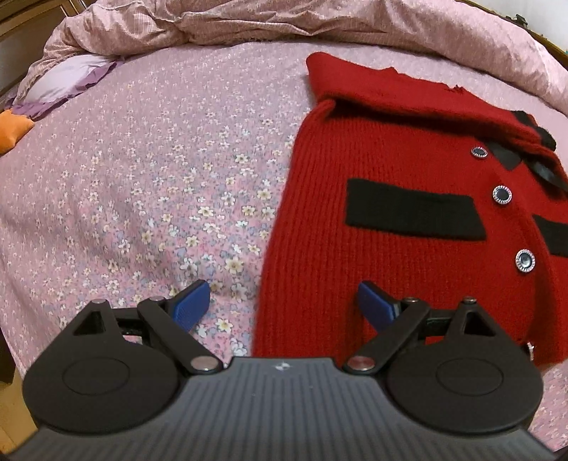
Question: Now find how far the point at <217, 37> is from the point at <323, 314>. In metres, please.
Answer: It's about 0.646 metres.

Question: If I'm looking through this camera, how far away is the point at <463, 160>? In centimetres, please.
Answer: Maybe 23.5 centimetres.

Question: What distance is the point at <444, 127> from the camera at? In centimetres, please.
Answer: 26.9 centimetres.

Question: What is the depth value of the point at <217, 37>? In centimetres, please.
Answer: 51.1 centimetres from the camera.

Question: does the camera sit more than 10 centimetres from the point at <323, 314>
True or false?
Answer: true

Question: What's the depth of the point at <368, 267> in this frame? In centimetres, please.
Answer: Around 16.5 centimetres.

